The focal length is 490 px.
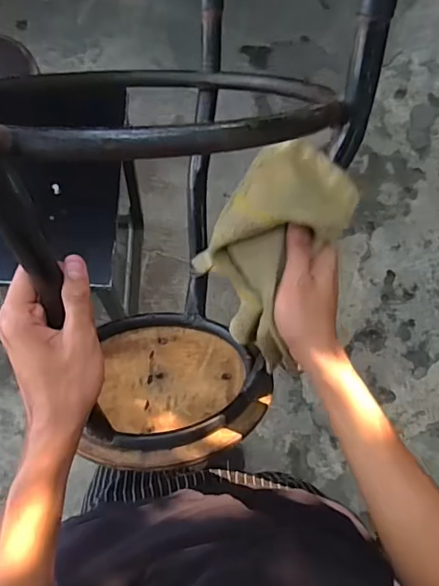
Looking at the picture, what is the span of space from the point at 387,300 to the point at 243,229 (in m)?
1.324

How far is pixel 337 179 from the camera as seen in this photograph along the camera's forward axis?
368 mm

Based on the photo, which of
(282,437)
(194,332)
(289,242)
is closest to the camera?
(289,242)

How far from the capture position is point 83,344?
13.55 inches

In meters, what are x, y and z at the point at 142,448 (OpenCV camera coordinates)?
(-0.072, 0.147, 0.449)

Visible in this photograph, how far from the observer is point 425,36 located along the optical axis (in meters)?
1.760

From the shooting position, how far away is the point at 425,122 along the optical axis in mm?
1711

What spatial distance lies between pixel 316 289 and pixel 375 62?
0.167m

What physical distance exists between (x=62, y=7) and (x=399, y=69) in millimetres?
1193

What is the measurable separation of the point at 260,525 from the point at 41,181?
772 millimetres

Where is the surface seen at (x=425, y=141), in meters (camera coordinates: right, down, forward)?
(0.716, -0.520, 1.703)

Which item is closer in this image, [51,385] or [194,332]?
[51,385]

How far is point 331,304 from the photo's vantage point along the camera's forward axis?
407mm

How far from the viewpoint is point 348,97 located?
35.0cm

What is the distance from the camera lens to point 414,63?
1.744m

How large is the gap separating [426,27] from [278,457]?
5.160ft

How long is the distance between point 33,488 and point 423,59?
74.85 inches

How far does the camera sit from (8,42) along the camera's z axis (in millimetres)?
1292

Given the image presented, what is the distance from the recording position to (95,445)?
454 mm

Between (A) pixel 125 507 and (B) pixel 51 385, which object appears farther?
(A) pixel 125 507

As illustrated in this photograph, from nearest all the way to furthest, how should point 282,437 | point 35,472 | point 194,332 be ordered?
1. point 35,472
2. point 194,332
3. point 282,437

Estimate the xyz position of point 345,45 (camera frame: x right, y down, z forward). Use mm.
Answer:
(435, -850, 1718)

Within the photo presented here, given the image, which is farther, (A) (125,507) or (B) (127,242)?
(B) (127,242)
